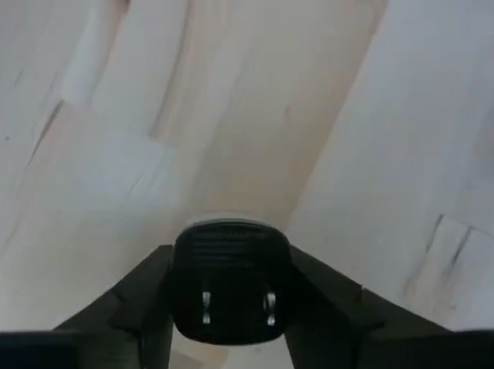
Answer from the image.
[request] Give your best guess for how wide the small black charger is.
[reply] 30 millimetres
